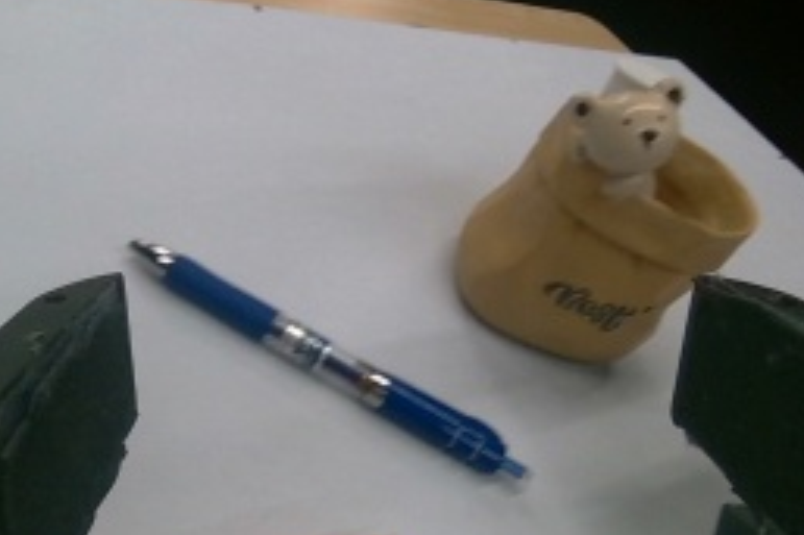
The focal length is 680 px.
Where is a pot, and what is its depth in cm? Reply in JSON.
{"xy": [592, 261], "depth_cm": 23.2}
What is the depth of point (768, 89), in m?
1.074
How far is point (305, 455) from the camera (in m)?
0.203
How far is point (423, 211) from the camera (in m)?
0.306
